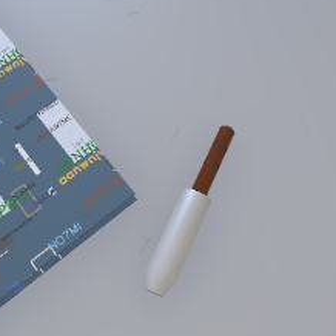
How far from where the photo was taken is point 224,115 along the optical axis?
0.20 meters

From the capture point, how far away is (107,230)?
18.4 centimetres

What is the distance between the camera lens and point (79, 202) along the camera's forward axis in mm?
178

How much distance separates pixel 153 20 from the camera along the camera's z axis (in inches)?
8.38

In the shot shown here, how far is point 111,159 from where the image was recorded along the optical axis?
0.633 feet

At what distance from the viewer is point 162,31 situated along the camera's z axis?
0.692ft

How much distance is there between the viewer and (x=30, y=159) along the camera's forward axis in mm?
184

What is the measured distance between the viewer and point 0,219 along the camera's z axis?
0.18 metres
